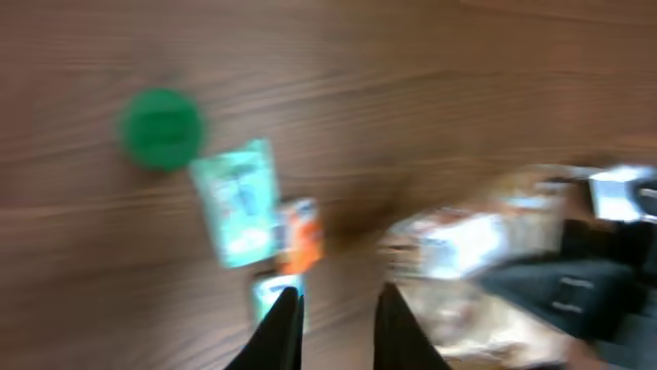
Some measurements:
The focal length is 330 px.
- Which is further off, the point at 577,282 or the point at 539,65?
- the point at 539,65
- From where this photo was taken, how far away is the point at 241,89 (mm)?
- 368 millimetres
- Distance between the point at 21,206 and the point at 635,278 please
Report lengths in mm.
- 493 millimetres
- Camera distance of the point at 635,278 (mm)?
- 214 millimetres
- Camera distance of the point at 213,220 (mm)?
- 364 millimetres
- How far is the point at 213,220 to the point at 577,282 (mm)?
- 328 millimetres
- Give the depth of the point at 41,241 relative to the camera. Report lengths in mm.
- 312 millimetres
- The point at 539,65 is how far from the point at 241,89 (mm)?
- 468 millimetres
